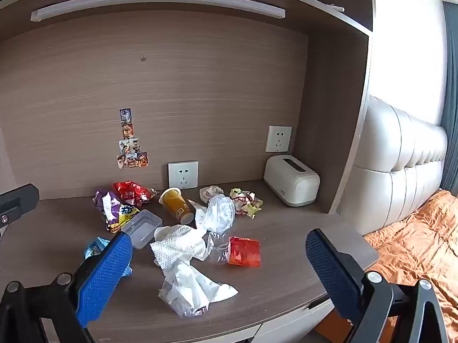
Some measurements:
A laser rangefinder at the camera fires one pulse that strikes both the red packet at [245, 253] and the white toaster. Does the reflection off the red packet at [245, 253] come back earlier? Yes.
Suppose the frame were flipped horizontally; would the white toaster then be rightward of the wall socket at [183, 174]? No.
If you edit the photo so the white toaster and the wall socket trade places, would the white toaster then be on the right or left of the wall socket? Left.
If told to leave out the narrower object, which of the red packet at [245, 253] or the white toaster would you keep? The white toaster.
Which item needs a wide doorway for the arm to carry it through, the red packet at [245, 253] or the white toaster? The white toaster.
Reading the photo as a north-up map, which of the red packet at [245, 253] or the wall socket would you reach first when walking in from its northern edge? The wall socket.
